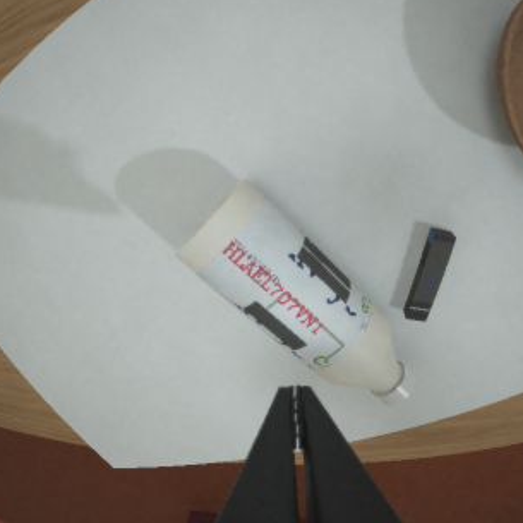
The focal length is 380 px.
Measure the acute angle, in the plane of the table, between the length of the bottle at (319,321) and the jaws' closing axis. approx. 44 deg
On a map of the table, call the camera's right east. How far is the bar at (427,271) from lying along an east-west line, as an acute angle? approx. 84 deg
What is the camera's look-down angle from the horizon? approx. 61 deg
